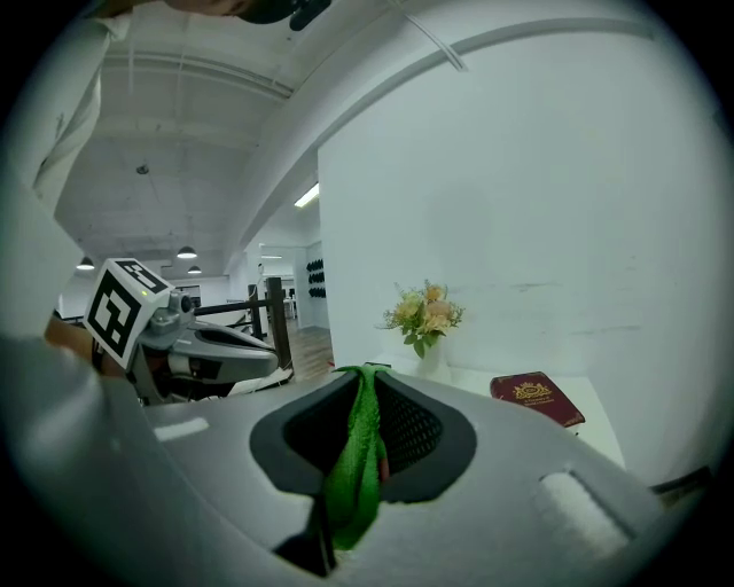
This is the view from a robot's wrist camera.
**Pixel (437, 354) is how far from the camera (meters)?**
Pixel (437, 354) sits about 0.402 meters away.

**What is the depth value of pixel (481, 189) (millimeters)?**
Approximately 467 millimeters.

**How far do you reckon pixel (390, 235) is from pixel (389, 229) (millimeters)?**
I'd say 26 millimeters.

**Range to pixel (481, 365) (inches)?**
The depth is 20.1 inches.

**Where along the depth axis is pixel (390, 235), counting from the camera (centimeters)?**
Depth: 72.3 centimeters.

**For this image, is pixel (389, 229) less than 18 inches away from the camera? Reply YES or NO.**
NO

